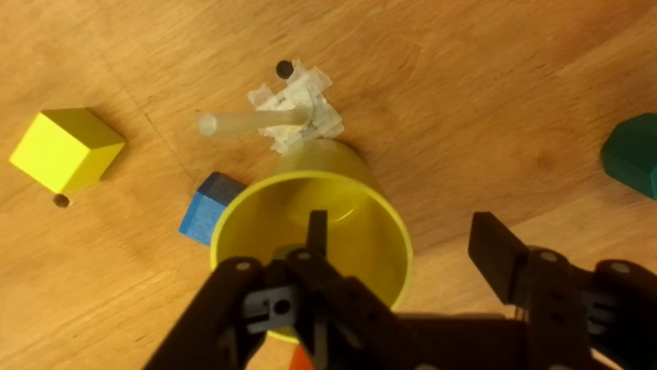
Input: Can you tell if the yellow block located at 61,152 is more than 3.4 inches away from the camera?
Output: Yes
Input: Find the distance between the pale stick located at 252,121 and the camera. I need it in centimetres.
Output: About 13.9 centimetres
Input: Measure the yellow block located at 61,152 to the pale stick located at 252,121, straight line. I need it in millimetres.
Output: About 116 millimetres
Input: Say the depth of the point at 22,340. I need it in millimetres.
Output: About 276 millimetres
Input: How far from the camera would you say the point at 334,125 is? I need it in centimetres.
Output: About 20.7 centimetres
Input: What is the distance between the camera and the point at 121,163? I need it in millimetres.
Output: About 221 millimetres
